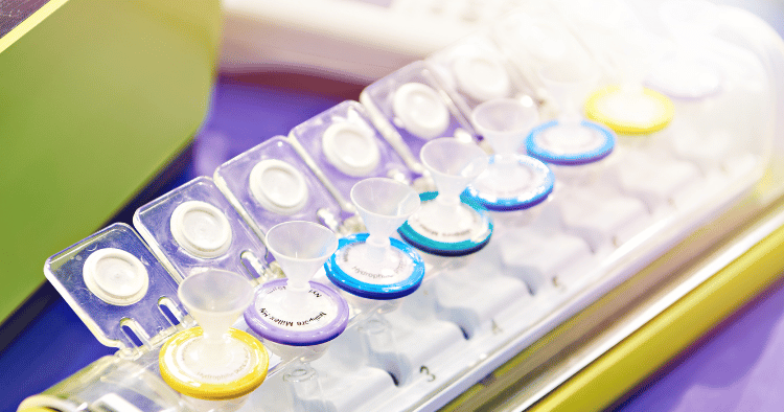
Width of the white syringe filter located at x=214, y=342 please. Measure in cm.

3.0

What is the distance between the camera and the blue ring on filter located at x=373, y=288 in cm?

40.3

From this vantage point, how far off is the white syringe filter located at x=214, y=342 in cm?

36.9

